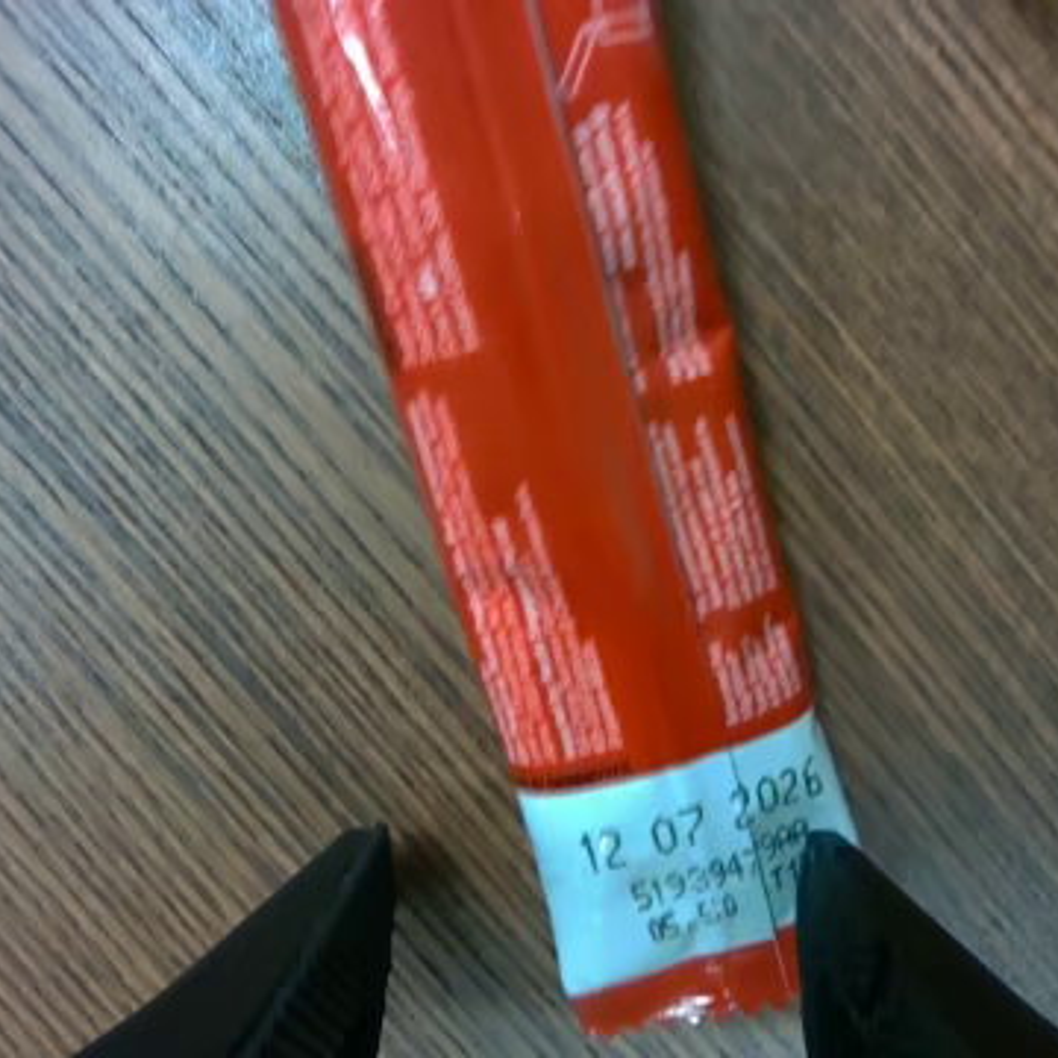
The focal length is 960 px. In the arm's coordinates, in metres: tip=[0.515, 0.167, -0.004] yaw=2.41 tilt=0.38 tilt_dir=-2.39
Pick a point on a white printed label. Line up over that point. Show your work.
White printed label: at (671, 847)
Spot straight below the gripper: (591, 875)
Offset right in the image ~ 0.008 m
Offset up in the image ~ 0.003 m
Image right, in the arm's axes = (cos(yaw), sin(yaw)) = (cos(2.41), sin(2.41)) = (-0.744, 0.668)
Image up, in the arm's axes = (-sin(yaw), cos(yaw)) = (-0.668, -0.744)
Move = offset right * image right + offset up * image up = 0.008 * (-0.744, 0.668) + 0.003 * (-0.668, -0.744) = (-0.008, 0.003) m
Target = tip + move = (0.515, 0.167) + (-0.008, 0.003) = (0.507, 0.170) m
Length of the move = sqrt((-0.008)**2 + 0.003**2) = 0.009 m
Already lined up (within 0.02 m)? 0.009 < 0.02, so yes
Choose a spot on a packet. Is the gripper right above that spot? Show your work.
Packet: at (495, 119)
Spot straight below the gripper: (591, 875)
Offset right in the image ~ -0.010 m
Offset up in the image ~ 0.072 m
Image right, in the arm's axes = (cos(yaw), sin(yaw)) = (cos(2.41), sin(2.41)) = (-0.744, 0.668)
Image up, in the arm's axes = (-sin(yaw), cos(yaw)) = (-0.668, -0.744)
Move = offset right * image right + offset up * image up = -0.010 * (-0.744, 0.668) + 0.072 * (-0.668, -0.744) = (-0.041, -0.060) m
Target = tip + move = (0.515, 0.167) + (-0.041, -0.060) = (0.474, 0.107) m
Length of the move = sqrt((-0.041)**2 + (-0.060)**2) = 0.073 m
Lined up (within 0.02 m)? 0.073 >= 0.02, so no
